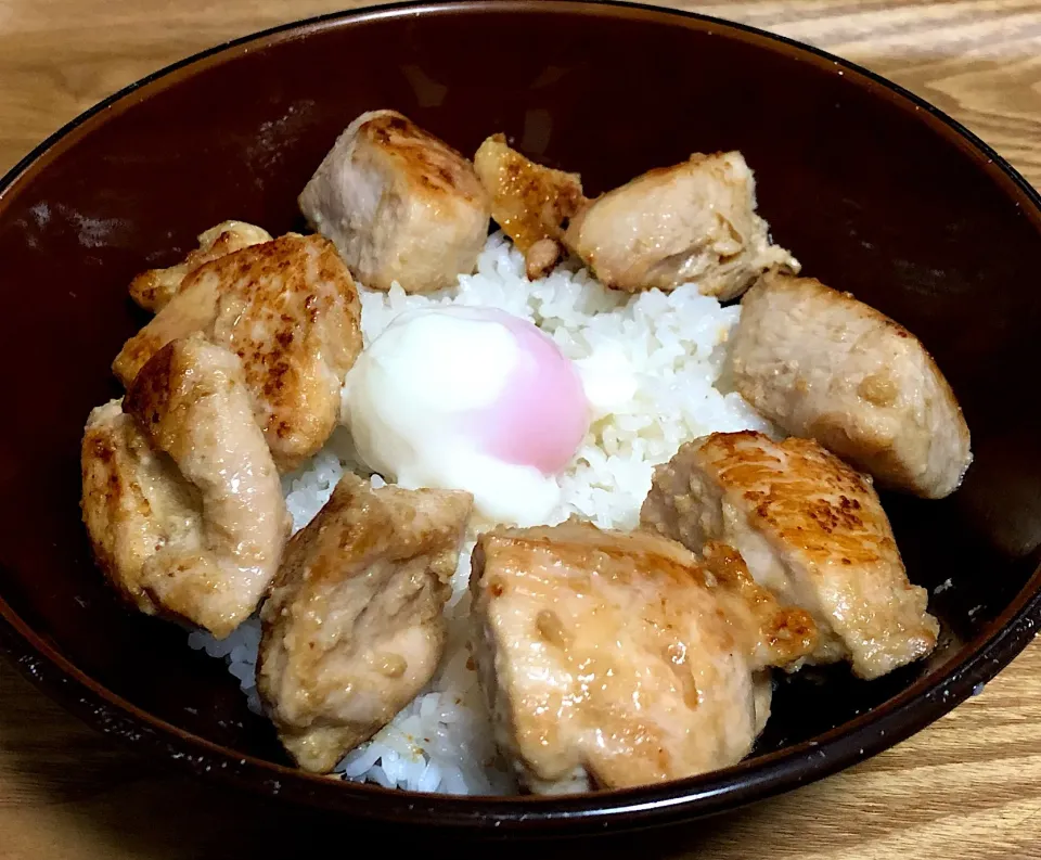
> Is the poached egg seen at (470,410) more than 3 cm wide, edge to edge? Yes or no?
Yes.
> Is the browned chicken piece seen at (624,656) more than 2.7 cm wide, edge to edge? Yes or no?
Yes.
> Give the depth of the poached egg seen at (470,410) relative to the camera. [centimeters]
27.5 cm.
